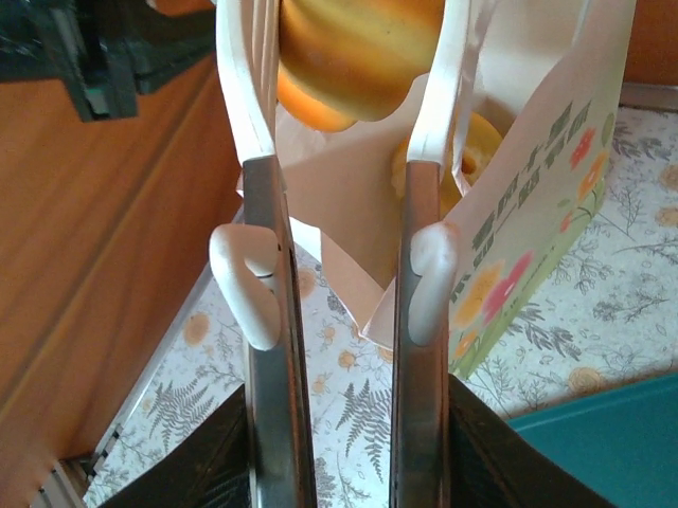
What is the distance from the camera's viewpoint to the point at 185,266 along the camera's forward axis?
63.4 centimetres

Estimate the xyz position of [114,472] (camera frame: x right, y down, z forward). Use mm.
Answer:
(-300, 285, 541)

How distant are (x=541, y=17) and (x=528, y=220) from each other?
0.125 m

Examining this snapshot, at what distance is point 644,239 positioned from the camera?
0.358 meters

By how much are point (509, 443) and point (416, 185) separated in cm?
5.5

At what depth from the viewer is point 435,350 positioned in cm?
8.1

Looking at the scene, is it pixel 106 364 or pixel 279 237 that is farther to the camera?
pixel 106 364

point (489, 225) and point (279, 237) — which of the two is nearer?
point (279, 237)

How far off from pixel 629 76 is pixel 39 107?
24.29 inches

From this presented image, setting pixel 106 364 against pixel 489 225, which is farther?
pixel 106 364

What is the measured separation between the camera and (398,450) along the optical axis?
0.249 ft

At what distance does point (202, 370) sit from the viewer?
21.05 inches

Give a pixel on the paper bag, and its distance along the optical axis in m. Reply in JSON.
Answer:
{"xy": [530, 212], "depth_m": 0.252}

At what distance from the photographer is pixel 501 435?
0.221 feet

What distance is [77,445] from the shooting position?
23.96 inches

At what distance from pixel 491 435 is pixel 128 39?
18.0 cm

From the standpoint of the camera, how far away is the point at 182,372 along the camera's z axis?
55.1cm

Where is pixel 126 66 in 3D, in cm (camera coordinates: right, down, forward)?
(-8.9, -7.9, 16.9)
